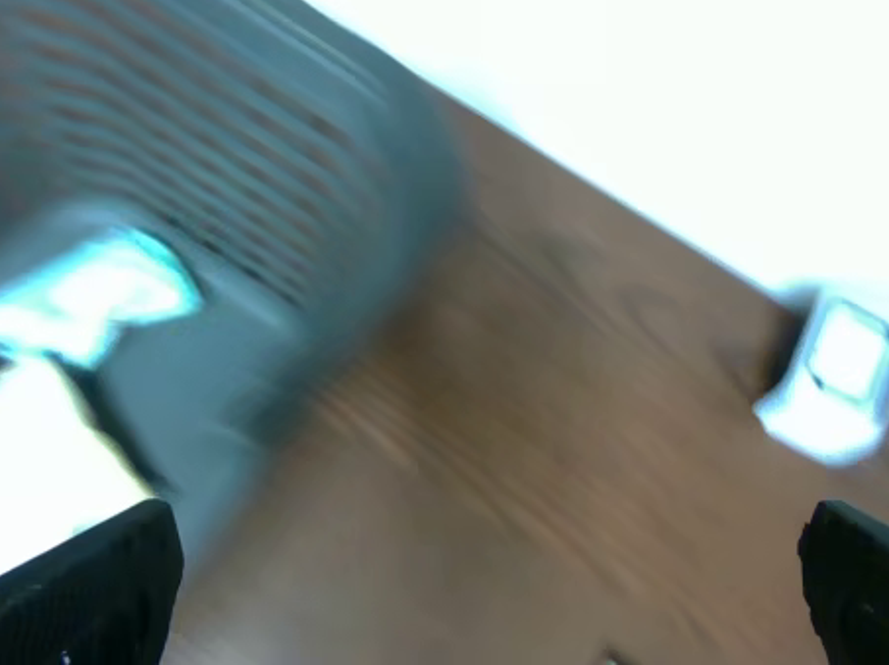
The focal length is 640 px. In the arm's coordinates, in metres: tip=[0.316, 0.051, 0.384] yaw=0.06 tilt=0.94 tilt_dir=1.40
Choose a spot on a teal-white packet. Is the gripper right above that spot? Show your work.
Teal-white packet: at (101, 281)
Where the gripper would land: (309, 600)
Error right in the picture ≈ -0.163 m
Error up in the picture ≈ 0.188 m
Picture right, in the arm's axes = (cos(yaw), sin(yaw)) = (cos(0.06), sin(0.06)) = (0.998, 0.060)
Picture up, in the arm's axes = (-sin(yaw), cos(yaw)) = (-0.060, 0.998)
Move = error right × picture right + error up × picture up = -0.163 × (0.998, 0.060) + 0.188 × (-0.060, 0.998) = (-0.174, 0.178) m
Target = tip + move = (0.316, 0.051) + (-0.174, 0.178) = (0.142, 0.229) m
Length of the move = √((-0.174)² + 0.178²) = 0.249 m
Lined up (within 0.02 m)? 0.249 ≥ 0.02, so no
